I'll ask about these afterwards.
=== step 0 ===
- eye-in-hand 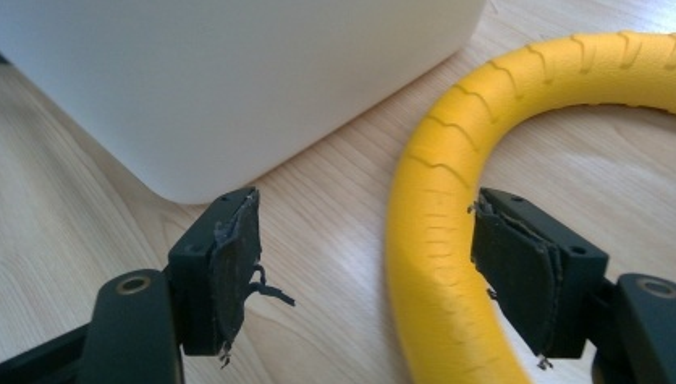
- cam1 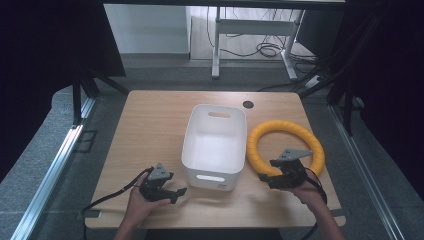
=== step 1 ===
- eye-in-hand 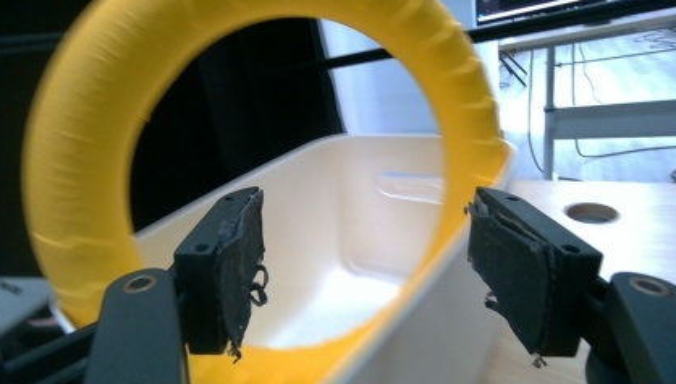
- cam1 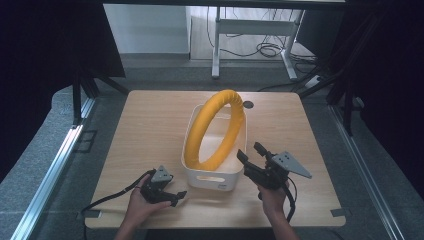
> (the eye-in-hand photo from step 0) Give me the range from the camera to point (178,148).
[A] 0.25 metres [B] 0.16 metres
B
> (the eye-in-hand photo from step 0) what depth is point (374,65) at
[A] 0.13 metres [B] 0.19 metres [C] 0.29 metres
B
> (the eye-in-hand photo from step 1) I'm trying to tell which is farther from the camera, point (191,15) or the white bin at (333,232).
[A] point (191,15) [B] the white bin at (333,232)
B
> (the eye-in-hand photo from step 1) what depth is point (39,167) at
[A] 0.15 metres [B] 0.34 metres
A
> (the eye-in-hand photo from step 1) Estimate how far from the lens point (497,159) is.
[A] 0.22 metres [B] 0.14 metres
A
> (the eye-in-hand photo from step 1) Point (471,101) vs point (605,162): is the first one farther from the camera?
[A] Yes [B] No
B
